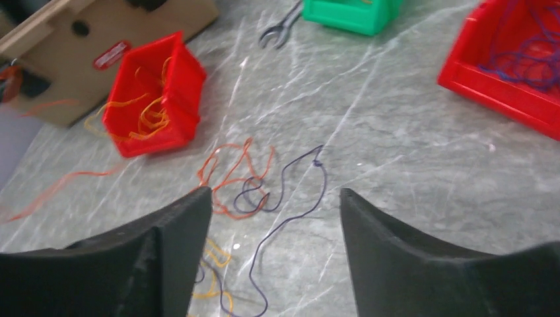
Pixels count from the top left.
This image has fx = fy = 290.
Does the red bin located at x=148, y=64 span more than 9.1 cm in width?
yes

What should the robot do to move the red oval label located at x=111, y=56 to where the tan toolbox located at x=69, y=43 is? Give the distances along the camera's left/right, up/down and forward/back.
4.1 cm to the left; 0.4 cm up; 5.0 cm back

For horizontal centring in the photo, must the red bin located at x=148, y=64 travel left or right?
right

